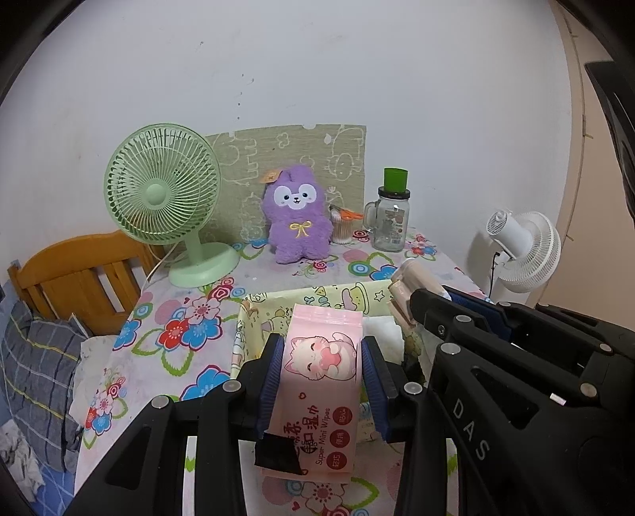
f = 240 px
- Give me the direct distance from the flowered bedsheet @ column 175, row 348 to the purple plush @ column 301, row 230. I need it in centimetres.
- 32.4cm
- I'd like to know which is nearer the camera: the green table fan @ column 162, row 181 or the green lid @ column 395, row 178.
- The green table fan
- Say which is more distant from the camera: the flowered bedsheet @ column 175, row 348 or the purple plush @ column 301, row 230.
- The purple plush
